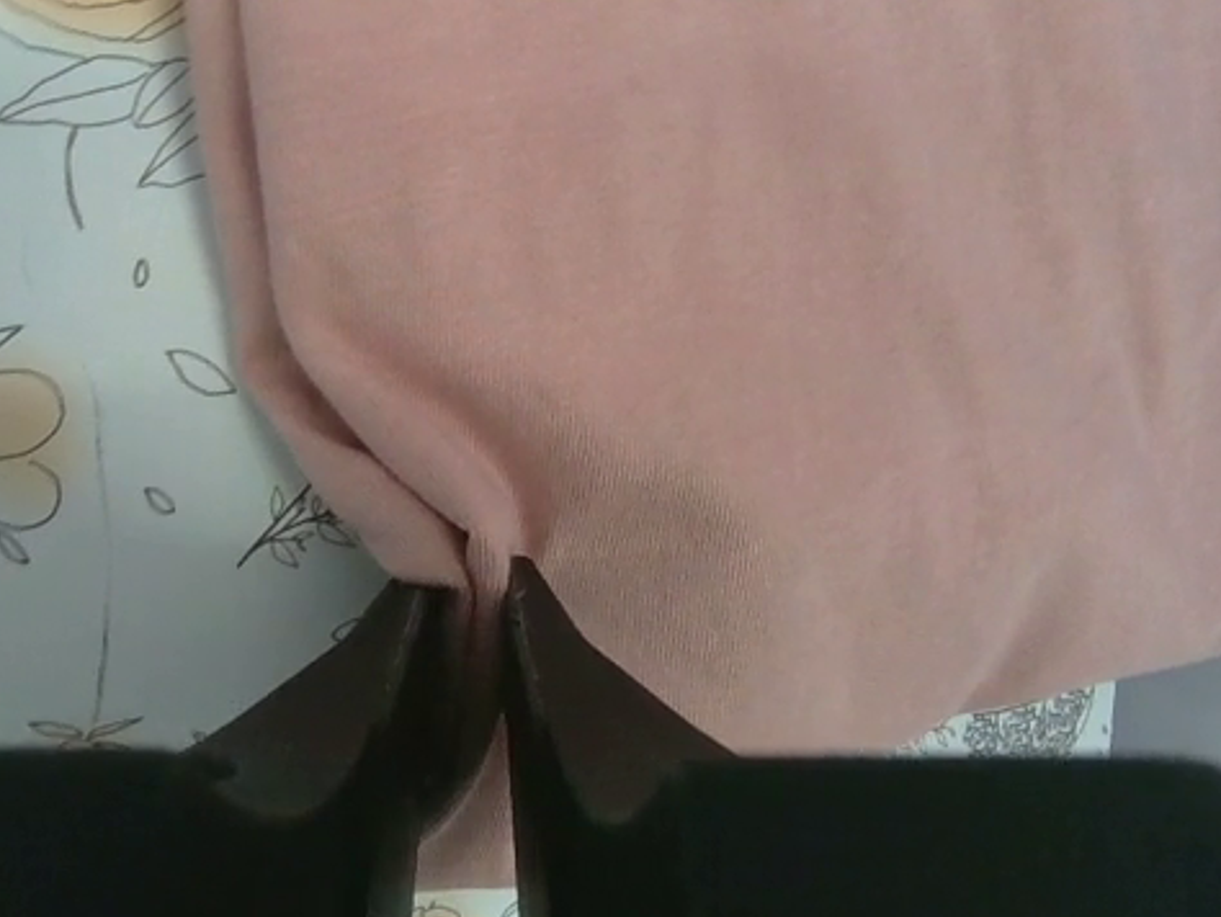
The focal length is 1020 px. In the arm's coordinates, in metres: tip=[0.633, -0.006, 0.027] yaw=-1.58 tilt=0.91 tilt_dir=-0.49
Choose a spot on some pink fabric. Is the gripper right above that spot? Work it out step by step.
Pink fabric: at (758, 222)
Going straight down, the gripper lands at: (465, 577)
Offset right in the image: about 0.049 m
Offset up in the image: about 0.054 m
Image right, in the arm's axes = (cos(yaw), sin(yaw)) = (cos(-1.58), sin(-1.58)) = (-0.009, -1.000)
Image up, in the arm's axes = (-sin(yaw), cos(yaw)) = (1.000, -0.009)
Move = offset right * image right + offset up * image up = 0.049 * (-0.009, -1.000) + 0.054 * (1.000, -0.009) = (0.054, -0.049) m
Goal = tip + move = (0.633, -0.006) + (0.054, -0.049) = (0.687, -0.055) m
Distance to move = sqrt(0.054^2 + (-0.049)^2) = 0.073 m
Lined up (within 0.02 m)? 0.073 >= 0.02, so no
